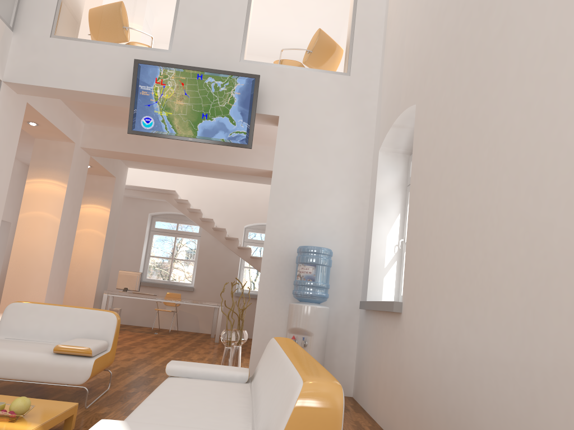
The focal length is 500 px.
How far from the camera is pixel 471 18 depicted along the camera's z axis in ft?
10.0

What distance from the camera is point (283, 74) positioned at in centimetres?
581

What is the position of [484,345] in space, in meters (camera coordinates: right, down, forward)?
(0.94, 0.62, 2.36)

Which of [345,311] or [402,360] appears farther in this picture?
[345,311]

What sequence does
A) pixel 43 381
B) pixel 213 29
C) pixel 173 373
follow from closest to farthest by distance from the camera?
1. pixel 173 373
2. pixel 43 381
3. pixel 213 29

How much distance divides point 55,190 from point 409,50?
5769 mm

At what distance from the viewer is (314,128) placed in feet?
18.7

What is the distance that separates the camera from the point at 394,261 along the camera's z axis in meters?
5.19

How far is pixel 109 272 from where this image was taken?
10.3 m

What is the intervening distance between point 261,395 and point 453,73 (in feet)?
7.70

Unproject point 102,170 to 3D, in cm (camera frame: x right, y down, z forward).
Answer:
(-354, -85, 952)

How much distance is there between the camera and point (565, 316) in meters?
1.77

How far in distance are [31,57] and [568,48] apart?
5613 millimetres

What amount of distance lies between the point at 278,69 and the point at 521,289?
4370 millimetres

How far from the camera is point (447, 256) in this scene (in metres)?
2.98

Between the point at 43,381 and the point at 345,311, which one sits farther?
the point at 345,311

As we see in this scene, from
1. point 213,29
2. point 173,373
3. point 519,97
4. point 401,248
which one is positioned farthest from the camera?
point 213,29

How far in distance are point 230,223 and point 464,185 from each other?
30.8 ft

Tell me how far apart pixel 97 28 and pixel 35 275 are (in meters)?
3.83

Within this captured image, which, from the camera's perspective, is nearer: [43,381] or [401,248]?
[43,381]

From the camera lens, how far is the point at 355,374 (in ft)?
17.2

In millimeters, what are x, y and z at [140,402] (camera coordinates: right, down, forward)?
(-1152, 1474, 3907)

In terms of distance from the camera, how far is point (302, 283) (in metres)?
5.00
